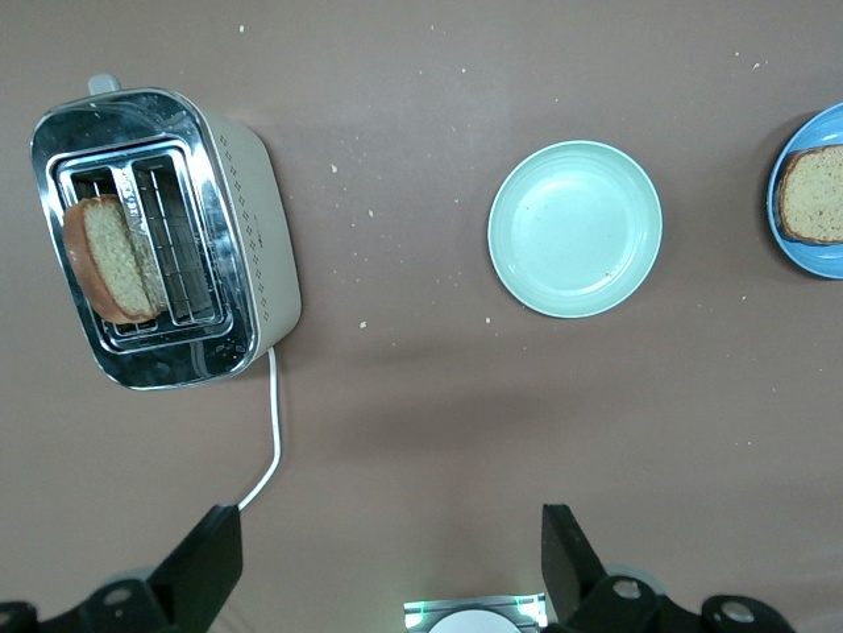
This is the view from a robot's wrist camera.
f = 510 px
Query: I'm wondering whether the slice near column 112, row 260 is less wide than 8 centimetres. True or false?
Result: True.
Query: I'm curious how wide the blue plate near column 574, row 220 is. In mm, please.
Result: Approx. 197 millimetres.
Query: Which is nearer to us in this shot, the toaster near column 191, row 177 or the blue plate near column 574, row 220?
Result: The toaster.
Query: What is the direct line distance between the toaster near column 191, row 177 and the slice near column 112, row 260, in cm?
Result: Approx. 9.0 centimetres.
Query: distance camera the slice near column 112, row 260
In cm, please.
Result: Approx. 39.8 centimetres.
